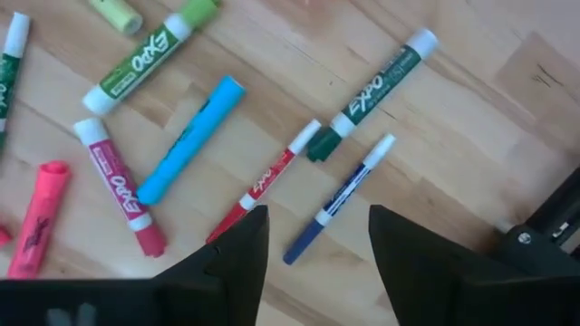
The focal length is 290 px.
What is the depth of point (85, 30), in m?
0.213
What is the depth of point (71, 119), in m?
0.228
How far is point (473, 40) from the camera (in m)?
0.213
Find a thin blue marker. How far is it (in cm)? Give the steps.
Pixel: (340, 199)
Opposite edges: (285, 262), (393, 135)
Size in pixels = √((393 − 285)² + (262 − 135)²) = 167 px
True size ≈ 13.7 cm
Distance from the camera = focal length × true size / size in pixels = 290 × 13.7 / 167 = 23.8 cm
